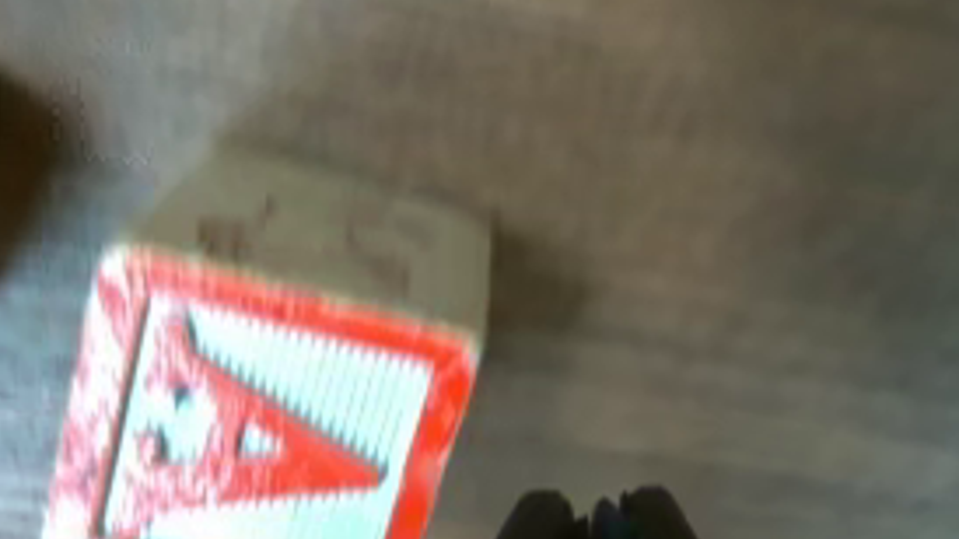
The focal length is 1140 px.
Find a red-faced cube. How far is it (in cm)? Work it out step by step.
Location: (288, 302)
Edge pixels: (83, 343), (453, 435)
Apparent size = √((453 − 83)² + (435 − 343)²) = 381 px
Physical size ≈ 2.9 cm
Depth = focal length × physical size ÷ apparent size = 1140 × 2.9 ÷ 381 = 8.7 cm
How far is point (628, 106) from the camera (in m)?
0.115
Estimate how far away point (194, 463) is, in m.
0.090
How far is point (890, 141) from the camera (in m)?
0.118
